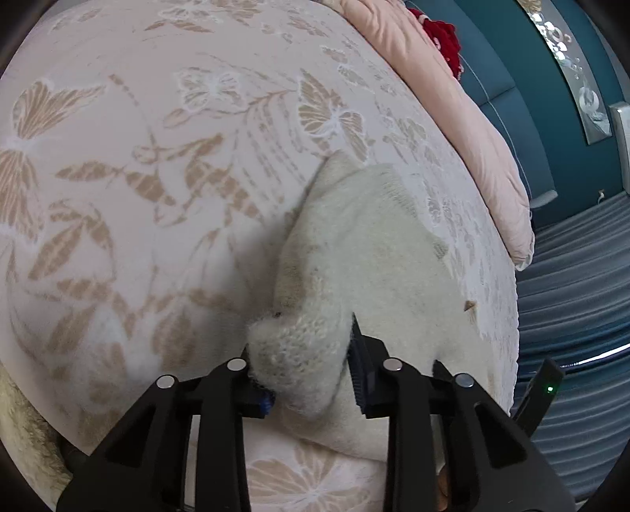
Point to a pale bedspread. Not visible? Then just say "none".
(157, 157)
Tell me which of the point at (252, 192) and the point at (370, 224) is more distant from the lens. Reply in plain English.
Depth comparison of the point at (252, 192) and the point at (370, 224): the farther is the point at (370, 224).
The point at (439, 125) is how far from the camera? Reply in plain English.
Looking through the camera, the point at (439, 125) is about 0.730 meters away.
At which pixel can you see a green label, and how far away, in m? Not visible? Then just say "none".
none
